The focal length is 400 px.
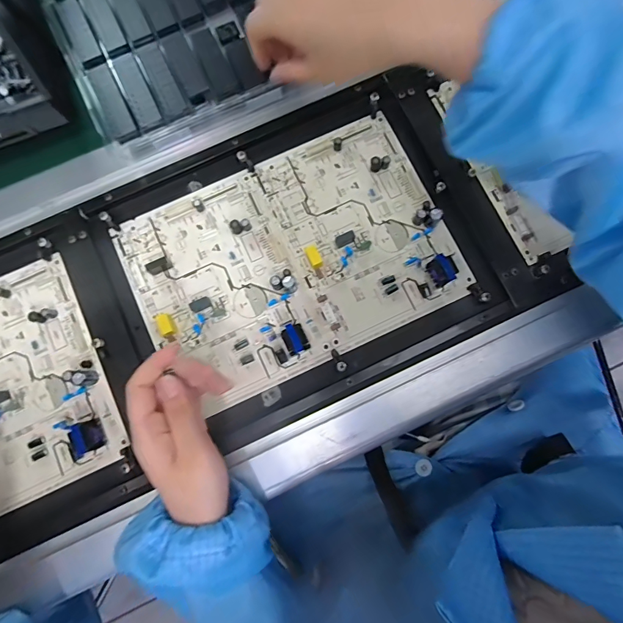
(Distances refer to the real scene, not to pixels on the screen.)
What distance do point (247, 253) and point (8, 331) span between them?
0.758ft

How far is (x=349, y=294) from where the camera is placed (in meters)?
0.371

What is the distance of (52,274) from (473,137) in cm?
37.6

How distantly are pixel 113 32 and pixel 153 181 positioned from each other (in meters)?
0.133

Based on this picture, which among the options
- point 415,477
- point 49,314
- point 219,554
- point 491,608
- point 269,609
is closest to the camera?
point 491,608

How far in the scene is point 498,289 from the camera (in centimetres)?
36.1

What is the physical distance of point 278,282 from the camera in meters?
0.357

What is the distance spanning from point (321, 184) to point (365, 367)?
179 millimetres

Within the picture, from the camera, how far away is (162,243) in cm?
38.3

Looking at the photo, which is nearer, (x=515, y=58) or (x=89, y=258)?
(x=515, y=58)

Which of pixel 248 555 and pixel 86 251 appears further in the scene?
pixel 86 251

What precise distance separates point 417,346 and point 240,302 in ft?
0.544

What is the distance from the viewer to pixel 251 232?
1.254ft

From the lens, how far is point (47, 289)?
14.82 inches

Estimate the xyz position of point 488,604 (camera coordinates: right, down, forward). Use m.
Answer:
(0.099, 0.163, 0.225)

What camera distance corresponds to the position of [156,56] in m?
0.368

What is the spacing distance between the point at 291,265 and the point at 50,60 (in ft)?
0.933

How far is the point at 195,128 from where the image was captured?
0.376 metres

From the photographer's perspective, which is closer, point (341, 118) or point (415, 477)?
point (341, 118)

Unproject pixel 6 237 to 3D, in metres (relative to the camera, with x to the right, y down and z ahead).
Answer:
(-0.284, -0.069, 0.376)

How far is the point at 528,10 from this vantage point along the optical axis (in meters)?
0.217

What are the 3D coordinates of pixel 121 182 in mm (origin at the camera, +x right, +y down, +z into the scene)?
(-178, -121, 378)

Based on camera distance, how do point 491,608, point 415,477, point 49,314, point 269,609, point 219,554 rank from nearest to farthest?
point 491,608 → point 219,554 → point 269,609 → point 49,314 → point 415,477
